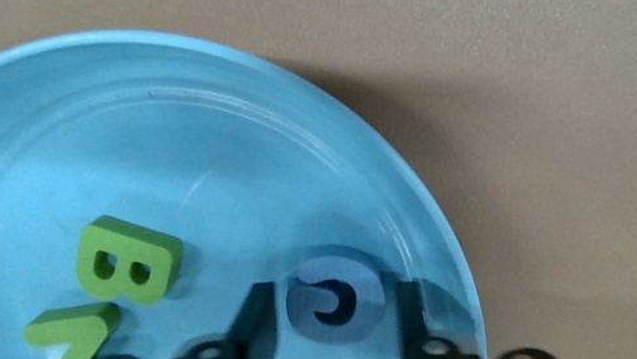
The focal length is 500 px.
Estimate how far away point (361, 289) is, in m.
0.147
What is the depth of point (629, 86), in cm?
14.8
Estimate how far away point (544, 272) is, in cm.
16.0
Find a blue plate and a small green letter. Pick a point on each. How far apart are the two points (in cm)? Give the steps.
Blue plate: pixel (188, 138), depth ~ 15.4 cm
Small green letter: pixel (127, 259), depth ~ 15.8 cm
Gap in the image plane ~ 4.4 cm
Depth gap = 15.8 - 15.4 = 0.4 cm
Straight-line distance = sqrt(gap in the image plane**2 + depth gap**2) = sqrt(4.4**2 + 0.4**2) = 4.4 cm
